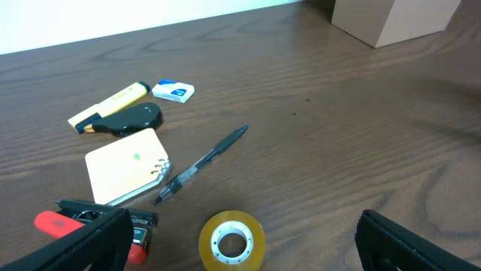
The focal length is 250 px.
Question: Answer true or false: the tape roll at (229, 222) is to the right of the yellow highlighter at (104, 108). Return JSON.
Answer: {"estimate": "true"}

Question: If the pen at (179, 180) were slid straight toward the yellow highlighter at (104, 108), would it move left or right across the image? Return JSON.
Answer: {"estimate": "left"}

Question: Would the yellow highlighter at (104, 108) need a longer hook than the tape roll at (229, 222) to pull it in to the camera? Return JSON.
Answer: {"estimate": "yes"}

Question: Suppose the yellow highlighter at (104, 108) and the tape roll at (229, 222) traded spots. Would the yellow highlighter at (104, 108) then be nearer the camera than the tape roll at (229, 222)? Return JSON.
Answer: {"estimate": "yes"}

